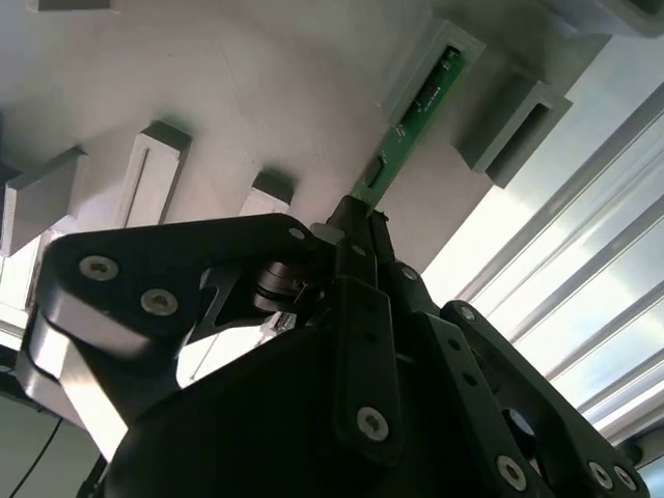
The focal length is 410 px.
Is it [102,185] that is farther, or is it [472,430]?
[102,185]

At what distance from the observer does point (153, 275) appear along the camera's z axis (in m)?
0.08

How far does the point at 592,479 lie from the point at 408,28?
14.0 cm

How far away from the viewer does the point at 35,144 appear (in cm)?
17.2

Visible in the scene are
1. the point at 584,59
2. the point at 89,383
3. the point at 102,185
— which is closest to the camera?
the point at 89,383

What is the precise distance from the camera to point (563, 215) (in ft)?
0.61

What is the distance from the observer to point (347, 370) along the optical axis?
73 millimetres

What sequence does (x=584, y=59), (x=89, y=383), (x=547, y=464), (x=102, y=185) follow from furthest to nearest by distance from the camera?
1. (x=102, y=185)
2. (x=584, y=59)
3. (x=547, y=464)
4. (x=89, y=383)

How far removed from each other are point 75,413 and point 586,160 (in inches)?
7.70

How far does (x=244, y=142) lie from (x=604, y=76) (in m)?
0.14

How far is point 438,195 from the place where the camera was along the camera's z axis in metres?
0.18

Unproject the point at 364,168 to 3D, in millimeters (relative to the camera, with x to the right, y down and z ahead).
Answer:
(14, -32, 170)

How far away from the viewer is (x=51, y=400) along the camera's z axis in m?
0.08

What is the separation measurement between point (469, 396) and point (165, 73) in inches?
5.90

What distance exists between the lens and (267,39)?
0.15 meters

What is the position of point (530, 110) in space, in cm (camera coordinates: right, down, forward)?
(6.7, -4.5, 13.6)

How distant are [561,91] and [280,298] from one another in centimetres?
13.1

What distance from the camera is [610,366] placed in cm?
23.5

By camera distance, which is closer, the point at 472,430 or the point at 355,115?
the point at 472,430

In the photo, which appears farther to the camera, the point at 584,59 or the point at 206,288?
the point at 584,59

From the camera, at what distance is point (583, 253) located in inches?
7.72

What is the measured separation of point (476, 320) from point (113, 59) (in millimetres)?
158

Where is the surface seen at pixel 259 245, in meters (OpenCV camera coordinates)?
(-0.018, 0.000, 0.105)
